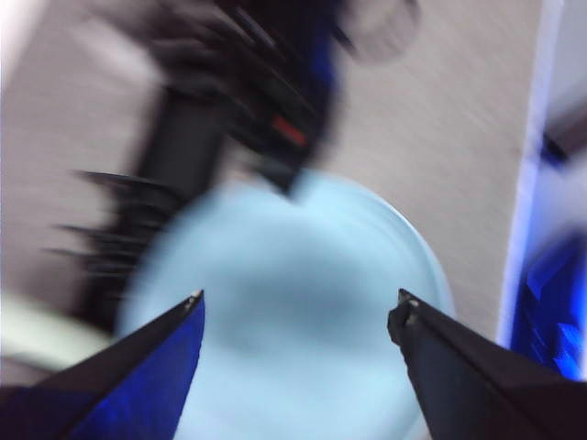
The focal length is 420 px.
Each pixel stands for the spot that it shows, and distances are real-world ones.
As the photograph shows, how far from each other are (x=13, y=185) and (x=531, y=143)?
0.634m

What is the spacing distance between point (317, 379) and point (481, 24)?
1.099 feet

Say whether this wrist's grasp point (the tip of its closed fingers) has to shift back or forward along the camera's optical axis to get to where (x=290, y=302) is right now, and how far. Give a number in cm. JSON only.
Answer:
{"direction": "forward", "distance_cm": 19.3}

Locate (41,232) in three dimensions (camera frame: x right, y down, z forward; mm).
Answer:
(-328, 15, 531)

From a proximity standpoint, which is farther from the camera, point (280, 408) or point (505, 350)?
point (280, 408)

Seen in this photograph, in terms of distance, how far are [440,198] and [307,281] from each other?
0.424 ft

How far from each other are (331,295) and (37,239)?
41.4 cm

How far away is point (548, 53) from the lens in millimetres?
346

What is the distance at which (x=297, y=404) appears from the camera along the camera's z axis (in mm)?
294

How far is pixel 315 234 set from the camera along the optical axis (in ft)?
1.169

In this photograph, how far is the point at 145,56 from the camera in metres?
0.552

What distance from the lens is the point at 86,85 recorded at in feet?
1.909

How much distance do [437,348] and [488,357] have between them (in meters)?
0.015

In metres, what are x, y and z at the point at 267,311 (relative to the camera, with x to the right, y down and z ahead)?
(-0.026, 0.071, 0.327)

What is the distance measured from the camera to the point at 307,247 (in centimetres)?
34.9

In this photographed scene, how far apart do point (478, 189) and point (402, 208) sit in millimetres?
61

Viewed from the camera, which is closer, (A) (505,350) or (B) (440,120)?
(A) (505,350)

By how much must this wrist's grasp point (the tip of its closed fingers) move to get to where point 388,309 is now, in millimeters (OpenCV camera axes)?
(68, 42, 188)

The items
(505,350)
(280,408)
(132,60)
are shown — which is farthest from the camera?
(132,60)

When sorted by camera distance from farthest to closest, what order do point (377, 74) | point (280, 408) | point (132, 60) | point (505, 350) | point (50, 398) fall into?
point (132, 60)
point (377, 74)
point (280, 408)
point (505, 350)
point (50, 398)

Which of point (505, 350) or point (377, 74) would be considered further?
point (377, 74)

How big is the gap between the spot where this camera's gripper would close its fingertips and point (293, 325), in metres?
0.192

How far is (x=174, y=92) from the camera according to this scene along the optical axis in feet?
1.602

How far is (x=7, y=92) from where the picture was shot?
0.659m

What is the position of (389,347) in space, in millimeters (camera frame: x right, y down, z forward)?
(65, 93, 306)

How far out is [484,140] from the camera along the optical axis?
0.344 meters

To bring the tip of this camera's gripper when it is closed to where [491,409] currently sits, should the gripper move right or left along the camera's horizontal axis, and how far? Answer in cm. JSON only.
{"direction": "right", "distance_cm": 3.6}
